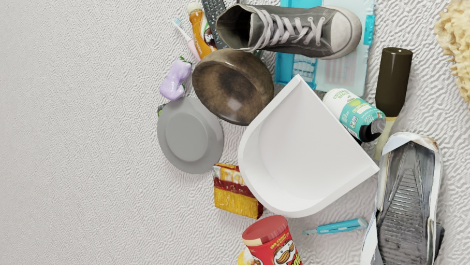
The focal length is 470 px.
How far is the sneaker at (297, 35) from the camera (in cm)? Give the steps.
Edge pixels: (216, 29), (362, 31)
True span parallel to the image plane: about 24.2 cm
Apparent span = sqrt((362 - 216)^2 + (31 - 29)^2) = 146 px
Depth = focal length * true span / apparent span = 470 * 24.2 / 146 = 77.9 cm
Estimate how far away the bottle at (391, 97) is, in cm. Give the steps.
Edge pixels: (396, 47), (377, 161)
True span parallel to the image plane: about 18.3 cm
Apparent span = sqrt((396 - 377)^2 + (161 - 47)^2) = 116 px
Depth = focal length * true span / apparent span = 470 * 18.3 / 116 = 74.1 cm
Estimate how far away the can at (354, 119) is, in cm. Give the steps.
Edge pixels: (331, 89), (377, 138)
True span parallel to the image plane: about 10.6 cm
Apparent span = sqrt((377 - 331)^2 + (138 - 89)^2) = 67 px
Depth = focal length * true span / apparent span = 470 * 10.6 / 67 = 74.4 cm
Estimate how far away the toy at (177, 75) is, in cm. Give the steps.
Edge pixels: (188, 62), (167, 99)
True span parallel to the image plane: about 9.6 cm
Apparent span = sqrt((188 - 167)^2 + (99 - 62)^2) = 43 px
Depth = focal length * true span / apparent span = 470 * 9.6 / 43 = 104.9 cm
